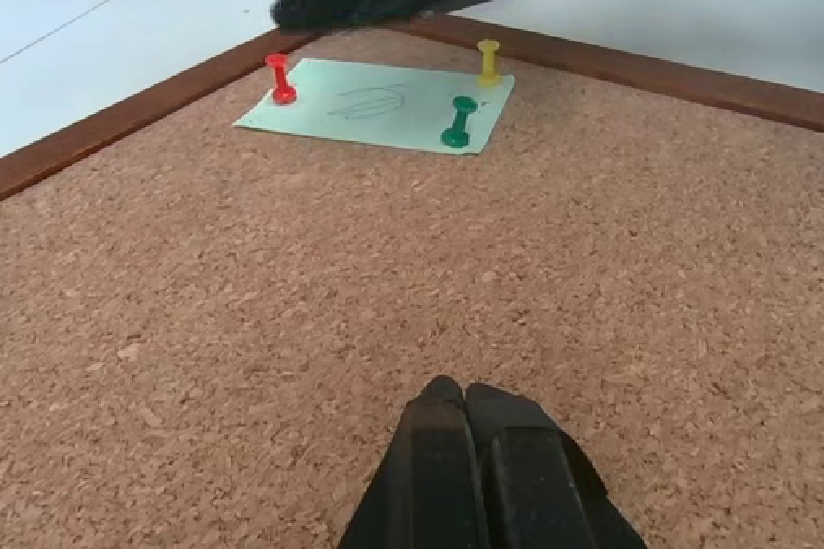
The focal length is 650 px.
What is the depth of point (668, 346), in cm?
12.1
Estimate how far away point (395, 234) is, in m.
0.15
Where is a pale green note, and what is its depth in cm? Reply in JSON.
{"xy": [377, 106], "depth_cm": 19.6}
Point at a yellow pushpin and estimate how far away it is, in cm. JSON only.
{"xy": [490, 60], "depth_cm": 20.2}
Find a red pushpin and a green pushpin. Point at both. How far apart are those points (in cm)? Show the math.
Red pushpin: at (281, 77), depth ~ 20.0 cm
Green pushpin: at (460, 122), depth ~ 17.8 cm
Difference in the image plane ~ 5.8 cm
Depth difference = 20.0 - 17.8 = 2.2 cm
Total distance = sqrt(difference in the image plane**2 + depth difference**2) = sqrt(5.8**2 + 2.2**2) = 6.2 cm
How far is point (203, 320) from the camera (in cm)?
13.4
